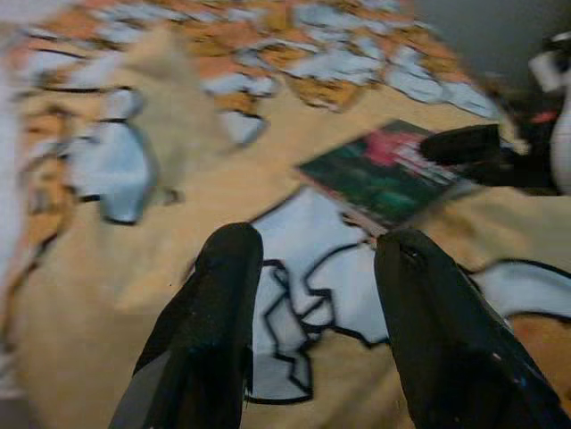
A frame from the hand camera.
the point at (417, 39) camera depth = 83.5 cm
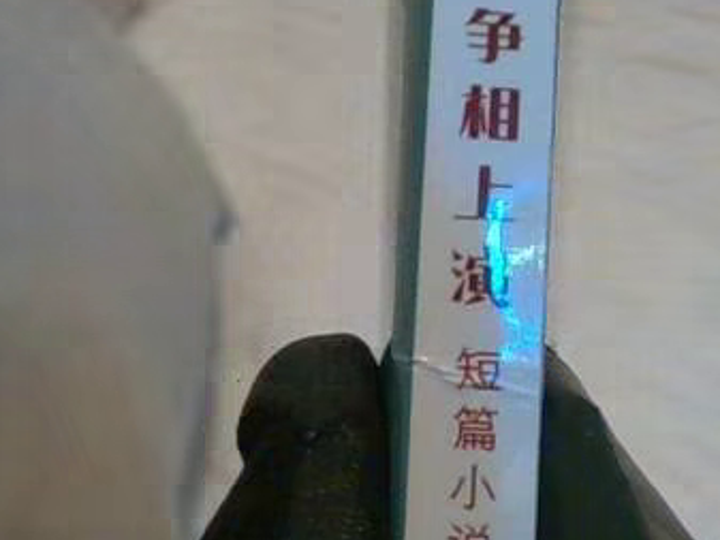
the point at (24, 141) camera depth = 33.0 cm
